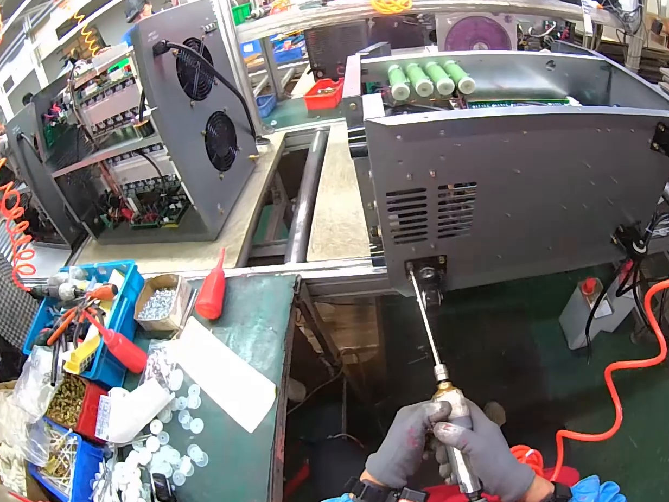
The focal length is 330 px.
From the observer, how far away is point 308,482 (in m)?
0.68

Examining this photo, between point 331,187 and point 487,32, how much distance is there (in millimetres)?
865

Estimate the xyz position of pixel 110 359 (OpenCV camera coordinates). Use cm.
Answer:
(-42.8, 20.7, 50.0)

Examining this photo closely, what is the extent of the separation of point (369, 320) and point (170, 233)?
0.65 m

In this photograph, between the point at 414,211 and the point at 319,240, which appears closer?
the point at 414,211

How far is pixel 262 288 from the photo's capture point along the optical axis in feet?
2.03

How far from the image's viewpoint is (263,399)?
460 mm

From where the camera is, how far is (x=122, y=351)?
50.3 centimetres

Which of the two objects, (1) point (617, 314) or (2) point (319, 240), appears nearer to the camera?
(2) point (319, 240)

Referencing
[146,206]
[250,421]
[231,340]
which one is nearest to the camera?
[250,421]

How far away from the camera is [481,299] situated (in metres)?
1.23

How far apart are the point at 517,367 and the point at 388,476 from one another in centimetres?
109.8

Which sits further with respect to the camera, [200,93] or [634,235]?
[200,93]

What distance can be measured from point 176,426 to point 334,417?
1.722 feet

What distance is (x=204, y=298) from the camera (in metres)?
0.58

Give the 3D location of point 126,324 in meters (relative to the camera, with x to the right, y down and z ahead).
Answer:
(-0.428, 0.153, 0.571)

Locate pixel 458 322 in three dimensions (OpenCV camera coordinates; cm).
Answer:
(48.9, 29.5, 125.0)

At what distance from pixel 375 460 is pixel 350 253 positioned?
411 millimetres

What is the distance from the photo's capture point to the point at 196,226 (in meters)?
0.80

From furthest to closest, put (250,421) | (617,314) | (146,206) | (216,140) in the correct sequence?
1. (617,314)
2. (146,206)
3. (216,140)
4. (250,421)

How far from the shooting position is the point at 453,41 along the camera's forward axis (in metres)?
0.99

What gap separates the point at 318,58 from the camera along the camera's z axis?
1.30 metres

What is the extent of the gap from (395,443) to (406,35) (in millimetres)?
1879
